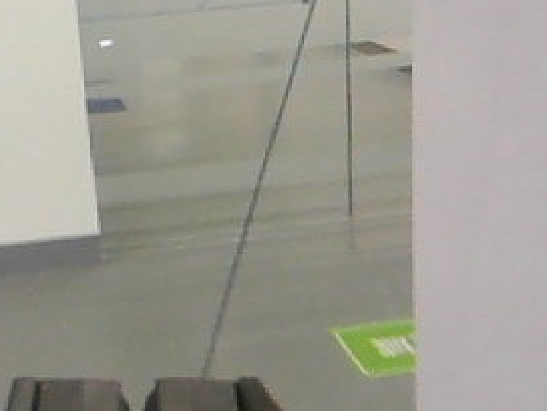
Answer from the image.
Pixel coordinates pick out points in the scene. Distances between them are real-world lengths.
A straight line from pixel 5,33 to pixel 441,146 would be 180 cm long.
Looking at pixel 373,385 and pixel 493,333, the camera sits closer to pixel 493,333.
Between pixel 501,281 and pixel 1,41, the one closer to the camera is pixel 501,281.
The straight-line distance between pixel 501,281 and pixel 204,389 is 140 cm.
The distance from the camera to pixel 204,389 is 11 cm.
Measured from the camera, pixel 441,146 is 159 cm away.
